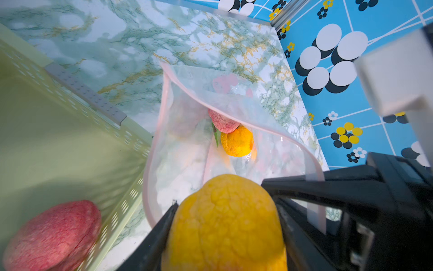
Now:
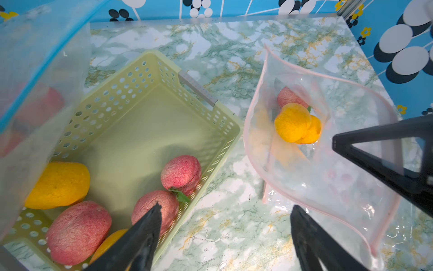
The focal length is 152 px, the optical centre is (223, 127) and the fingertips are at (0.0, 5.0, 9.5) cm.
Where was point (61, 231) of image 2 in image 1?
out of view
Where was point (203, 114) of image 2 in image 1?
[109, 131]
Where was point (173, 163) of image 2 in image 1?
[33, 230]
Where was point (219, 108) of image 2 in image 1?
[129, 128]
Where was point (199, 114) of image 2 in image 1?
[101, 129]
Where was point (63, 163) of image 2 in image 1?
out of view
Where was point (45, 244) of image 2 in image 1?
out of view
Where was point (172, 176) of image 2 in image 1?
[27, 257]
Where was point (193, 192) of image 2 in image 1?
[84, 260]
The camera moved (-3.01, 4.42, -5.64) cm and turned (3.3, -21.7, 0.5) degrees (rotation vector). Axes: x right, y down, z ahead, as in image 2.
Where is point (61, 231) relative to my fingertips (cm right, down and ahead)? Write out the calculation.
Match in image 1: out of view, so can't triangulate
Depth by eye ≈ 19.6 cm
Right of the camera ≈ -20.9 cm
Down from the camera ≈ 12.6 cm
Offset = (right, down, depth) - fingertips = (-20.9, 12.6, 19.6) - (0.0, 5.0, 9.5) = (-20.9, 7.6, 10.1) cm
Would closing now pinch that exact spot? no
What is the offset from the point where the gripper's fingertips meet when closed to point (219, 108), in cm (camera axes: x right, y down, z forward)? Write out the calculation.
Match in image 1: (129, 128)
Lens distortion: small
Without the rotation = (129, 128) rotated by (-3.3, 21.7, -0.5) degrees = (196, 137)
Parallax in y = 137 - 108 = 29 px
Pixels from centre = 137 - 127 = 10 px
Depth = (focal length * move down - pixels from centre * move ahead) / parallax = (152 * 4.42 - 10 * (-5.64)) / 29 = (671.84 - (-56.4)) / 29 = 728.24 / 29 = 25.1 cm
Right of the camera = (x - centre x) * depth / focal length = (219 - 223) * 25.1 / 152 = -0.7 cm
Down from the camera = (y - centre y) * depth / focal length = (108 - 127) * 25.1 / 152 = -3.1 cm
Offset = (right, down, depth) - fingertips = (-0.7, -3.1, 25.1) - (0.0, 5.0, 9.5) = (-0.7, -8.1, 15.6) cm
Would closing now pinch that exact spot? no
